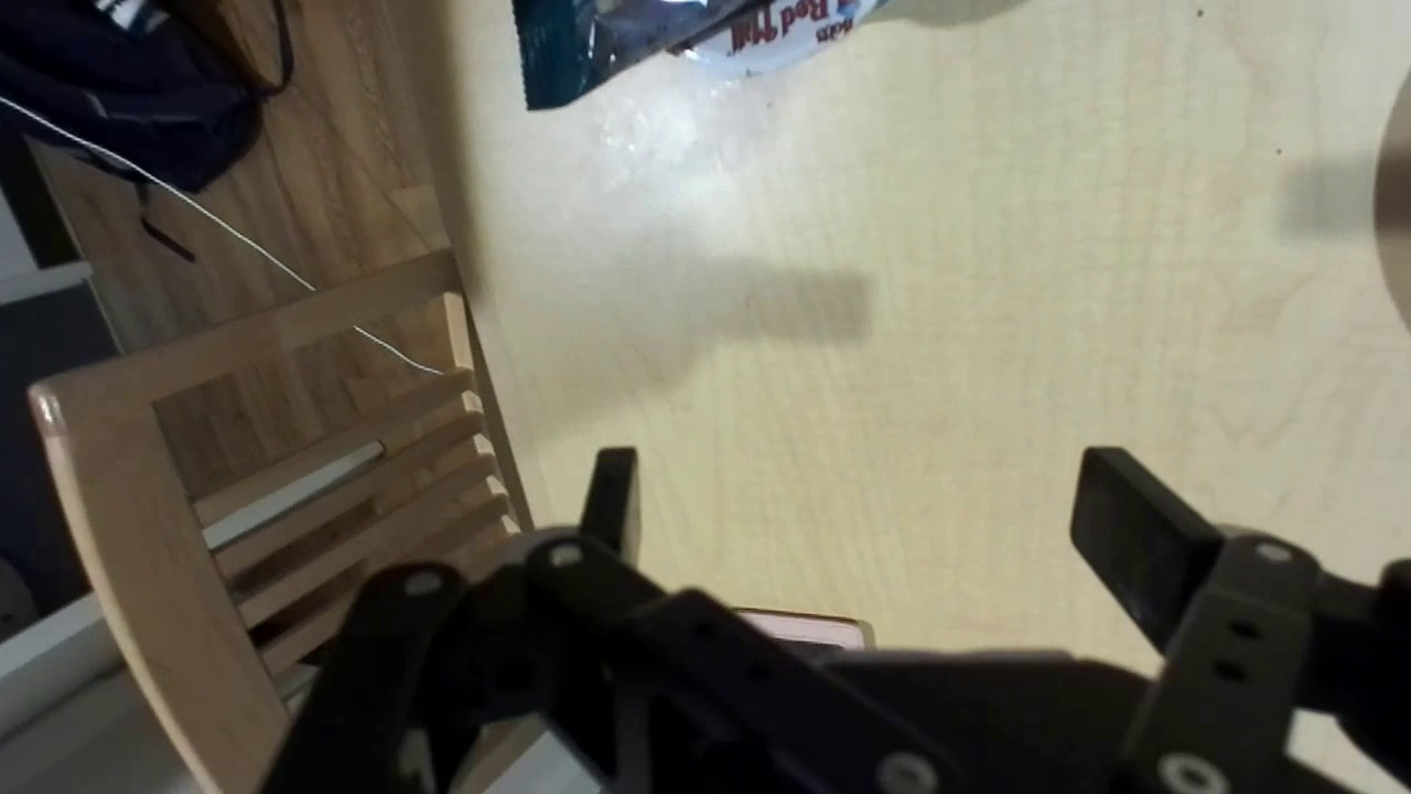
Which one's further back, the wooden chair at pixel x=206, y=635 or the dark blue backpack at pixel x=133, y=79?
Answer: The dark blue backpack.
